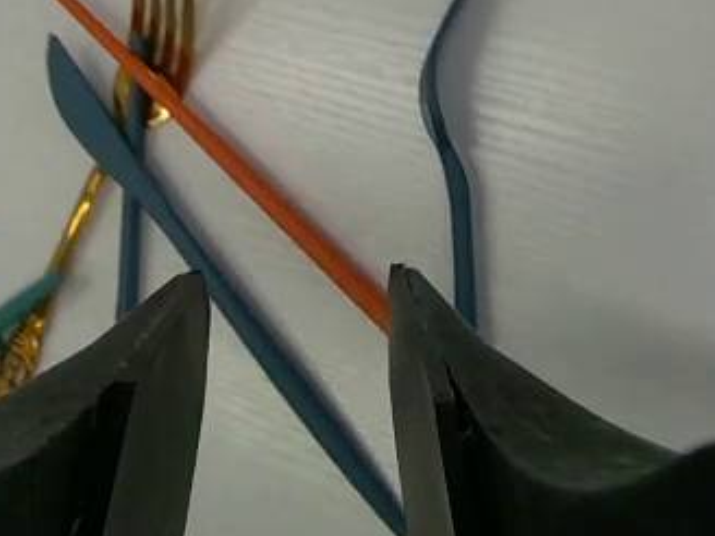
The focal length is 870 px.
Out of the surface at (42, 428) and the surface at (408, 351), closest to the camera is the surface at (42, 428).
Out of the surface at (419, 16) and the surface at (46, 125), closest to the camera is the surface at (419, 16).
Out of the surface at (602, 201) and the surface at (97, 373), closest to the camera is the surface at (97, 373).
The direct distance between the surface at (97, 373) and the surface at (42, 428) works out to 1.6 centimeters.
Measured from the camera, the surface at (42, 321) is 28.4 centimeters away.
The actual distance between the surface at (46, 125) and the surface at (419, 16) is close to 13.2 centimeters.
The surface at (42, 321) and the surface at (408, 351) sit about 20.4 centimeters from each other.
